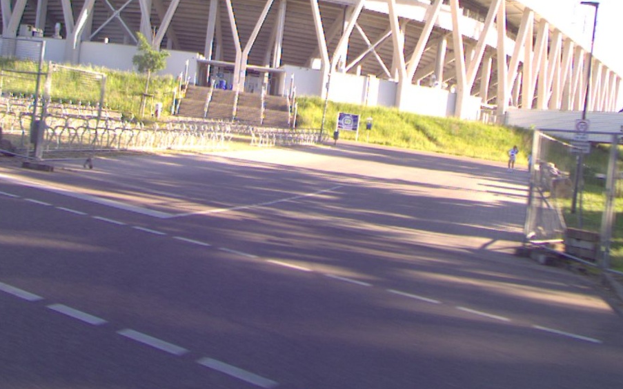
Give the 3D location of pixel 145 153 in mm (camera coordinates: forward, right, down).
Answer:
(21801, -5398, -1292)

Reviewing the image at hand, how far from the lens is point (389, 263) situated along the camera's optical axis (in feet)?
27.9

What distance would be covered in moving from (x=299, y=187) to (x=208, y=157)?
6.34m

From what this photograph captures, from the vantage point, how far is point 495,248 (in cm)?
1203

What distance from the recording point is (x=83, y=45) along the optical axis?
76491 mm

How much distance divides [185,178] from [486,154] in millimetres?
50360

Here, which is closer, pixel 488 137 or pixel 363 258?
pixel 363 258

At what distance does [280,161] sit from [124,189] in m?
14.1

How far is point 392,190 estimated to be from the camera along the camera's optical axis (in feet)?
69.8

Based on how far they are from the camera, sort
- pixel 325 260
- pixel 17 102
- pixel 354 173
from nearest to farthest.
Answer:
1. pixel 325 260
2. pixel 17 102
3. pixel 354 173

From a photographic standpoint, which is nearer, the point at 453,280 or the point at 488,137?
the point at 453,280

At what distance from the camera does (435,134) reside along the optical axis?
225ft

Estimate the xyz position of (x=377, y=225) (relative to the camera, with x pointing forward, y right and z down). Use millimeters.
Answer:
(13029, 1230, 550)

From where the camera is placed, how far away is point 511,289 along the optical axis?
804cm

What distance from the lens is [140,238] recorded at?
25.8 feet

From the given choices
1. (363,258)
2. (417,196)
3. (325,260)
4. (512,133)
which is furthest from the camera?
(512,133)

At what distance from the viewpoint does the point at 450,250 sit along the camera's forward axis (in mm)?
10950

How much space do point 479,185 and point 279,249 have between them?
2187 cm

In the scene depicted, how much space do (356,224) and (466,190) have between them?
12.7 m

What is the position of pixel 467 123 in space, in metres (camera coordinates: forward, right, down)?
(75.56, 17.21, -7.62)

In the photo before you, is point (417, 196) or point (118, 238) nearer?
point (118, 238)

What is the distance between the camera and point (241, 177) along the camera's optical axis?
19.1 meters

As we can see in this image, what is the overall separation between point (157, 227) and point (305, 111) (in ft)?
198
